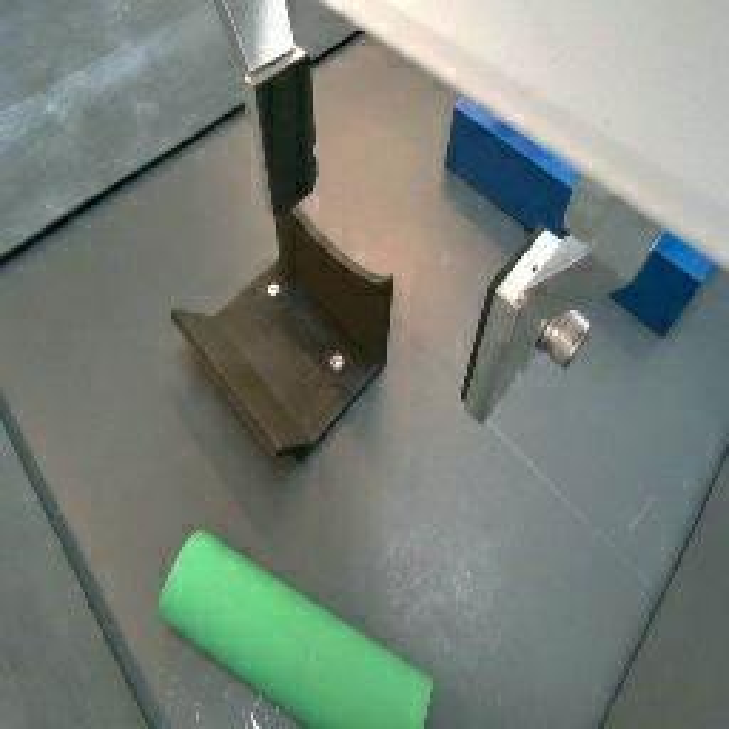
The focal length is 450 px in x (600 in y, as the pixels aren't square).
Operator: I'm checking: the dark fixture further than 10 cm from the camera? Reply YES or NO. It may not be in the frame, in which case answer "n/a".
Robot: YES
